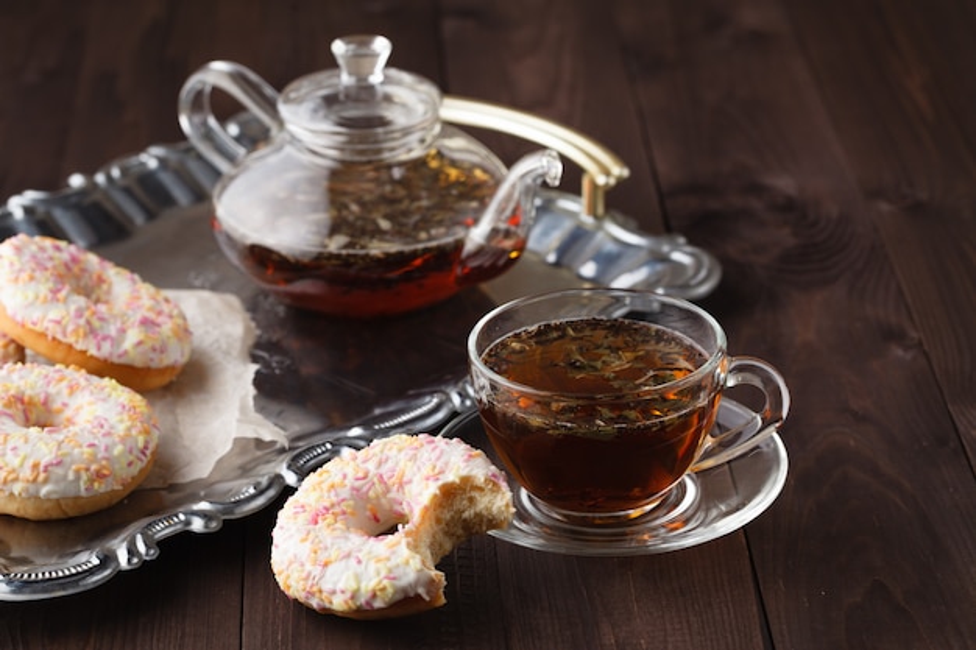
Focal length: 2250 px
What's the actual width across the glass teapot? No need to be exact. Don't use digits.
sixteen centimetres

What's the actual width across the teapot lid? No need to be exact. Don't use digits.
seven centimetres

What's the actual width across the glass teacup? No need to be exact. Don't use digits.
twelve centimetres

